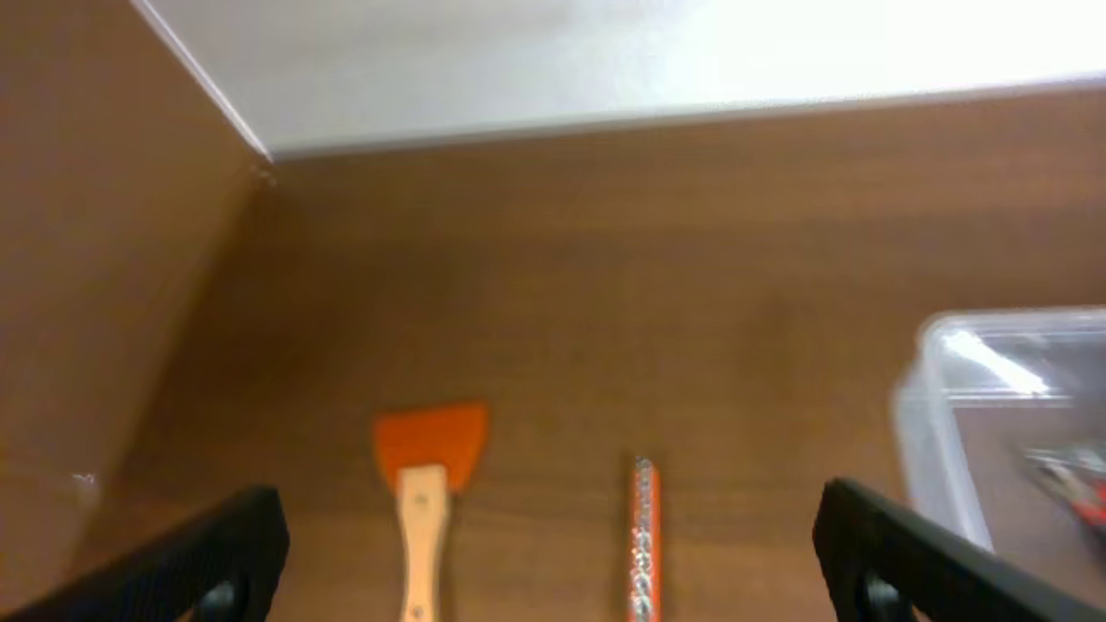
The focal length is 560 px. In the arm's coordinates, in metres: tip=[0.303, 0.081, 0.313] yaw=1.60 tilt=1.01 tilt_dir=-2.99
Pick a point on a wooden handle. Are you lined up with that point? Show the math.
Wooden handle: at (424, 493)
Going straight down, the gripper lands at: (646, 615)
Gap right in the picture ≈ -0.160 m
Gap up in the picture ≈ 0.082 m
Picture right, in the arm's axes = (cos(yaw), sin(yaw)) = (cos(1.60), sin(1.60)) = (-0.029, 1.000)
Picture up, in the arm's axes = (-sin(yaw), cos(yaw)) = (-1.000, -0.029)
Move = gap right * picture right + gap up * picture up = -0.160 * (-0.029, 1.000) + 0.082 * (-1.000, -0.029) = (-0.077, -0.162) m
Goal = tip + move = (0.303, 0.081) + (-0.077, -0.162) = (0.226, -0.081) m
Length of the move = sqrt((-0.077)^2 + (-0.162)^2) = 0.179 m
Lined up (within 0.02 m)? 0.179 >= 0.02, so no
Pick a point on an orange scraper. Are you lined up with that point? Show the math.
Orange scraper: at (427, 439)
Going straight down, the gripper lands at: (646, 615)
Gap right in the picture ≈ -0.167 m
Gap up in the picture ≈ 0.128 m
Picture right, in the arm's axes = (cos(yaw), sin(yaw)) = (cos(1.60), sin(1.60)) = (-0.029, 1.000)
Picture up, in the arm's axes = (-sin(yaw), cos(yaw)) = (-1.000, -0.029)
Move = gap right * picture right + gap up * picture up = -0.167 * (-0.029, 1.000) + 0.128 * (-1.000, -0.029) = (-0.123, -0.171) m
Goal = tip + move = (0.303, 0.081) + (-0.123, -0.171) = (0.180, -0.090) m
Length of the move = sqrt((-0.123)^2 + (-0.171)^2) = 0.211 m
Lined up (within 0.02 m)? 0.211 >= 0.02, so no
